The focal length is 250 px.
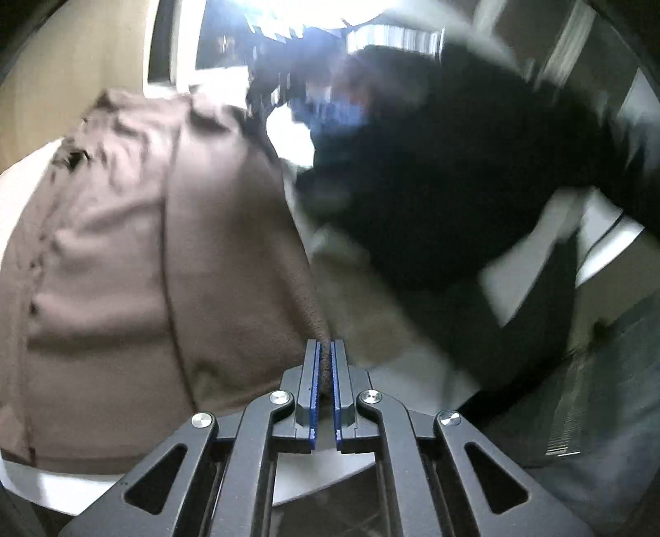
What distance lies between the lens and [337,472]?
12.7cm

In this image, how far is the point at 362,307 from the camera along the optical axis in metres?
0.198

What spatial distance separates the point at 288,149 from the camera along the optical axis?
281 millimetres

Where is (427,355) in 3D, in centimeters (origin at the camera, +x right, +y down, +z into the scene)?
(8.2, 6.4, 18.9)

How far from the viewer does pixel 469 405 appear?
0.549 ft

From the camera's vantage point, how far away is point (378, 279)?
212mm

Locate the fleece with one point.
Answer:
(144,256)

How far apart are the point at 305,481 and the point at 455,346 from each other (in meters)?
0.154

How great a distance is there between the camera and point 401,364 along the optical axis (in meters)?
0.180

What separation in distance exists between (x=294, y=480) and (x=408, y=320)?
0.148 m

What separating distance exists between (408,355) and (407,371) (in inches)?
0.52

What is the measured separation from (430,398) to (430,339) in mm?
50

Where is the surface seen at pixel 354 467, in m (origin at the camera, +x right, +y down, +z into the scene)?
(0.018, 0.123, 0.130)

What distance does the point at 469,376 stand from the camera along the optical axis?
17.8 centimetres

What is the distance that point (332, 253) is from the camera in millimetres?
212
